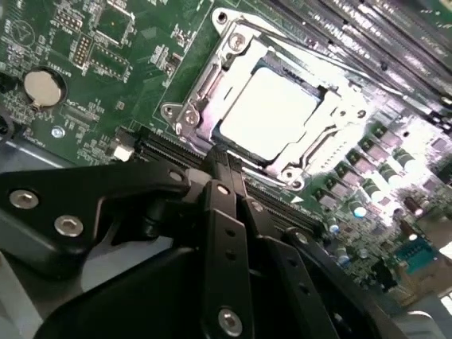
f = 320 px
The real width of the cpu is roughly 1.7 in.
